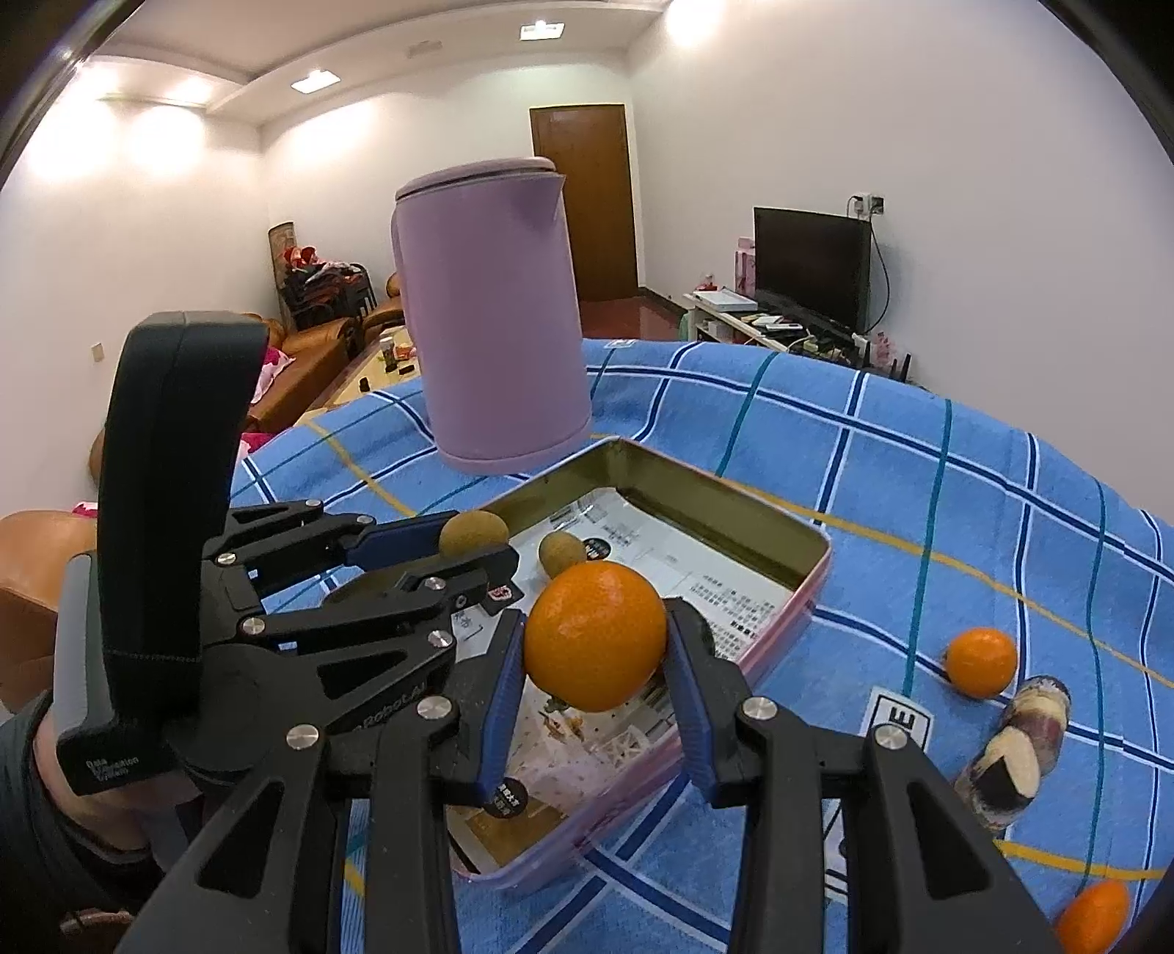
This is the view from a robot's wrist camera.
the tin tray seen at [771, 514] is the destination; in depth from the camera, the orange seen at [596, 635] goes farther
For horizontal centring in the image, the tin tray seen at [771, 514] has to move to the left.
